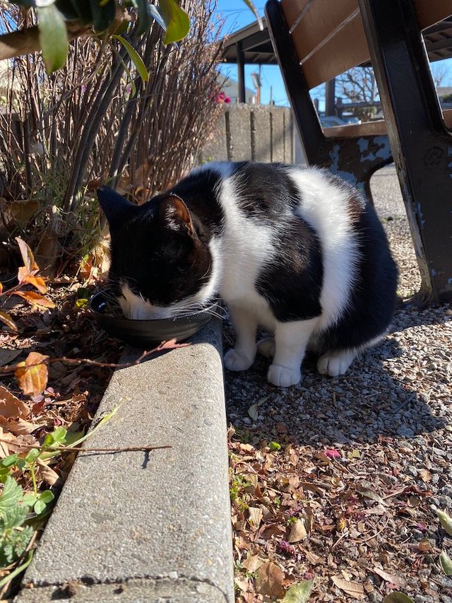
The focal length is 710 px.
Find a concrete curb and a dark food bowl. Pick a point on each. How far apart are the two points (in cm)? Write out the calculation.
Concrete curb: at (148, 493), depth: about 65.7 cm
Dark food bowl: at (147, 326), depth: about 87.3 cm
Offset across the image: about 14.9 cm
Depth offset = 87.3 - 65.7 = 21.6 cm
Straight-line distance = sqrt(offset across the image^2 + depth offset^2) = sqrt(14.9^2 + 21.6^2) = 26.2 cm
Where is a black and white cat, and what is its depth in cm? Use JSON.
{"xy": [259, 261], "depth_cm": 97.0}
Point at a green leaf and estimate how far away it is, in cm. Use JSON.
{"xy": [52, 37], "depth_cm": 50.0}
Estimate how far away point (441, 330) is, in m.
1.199
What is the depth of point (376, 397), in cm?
101.3
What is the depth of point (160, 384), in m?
0.829
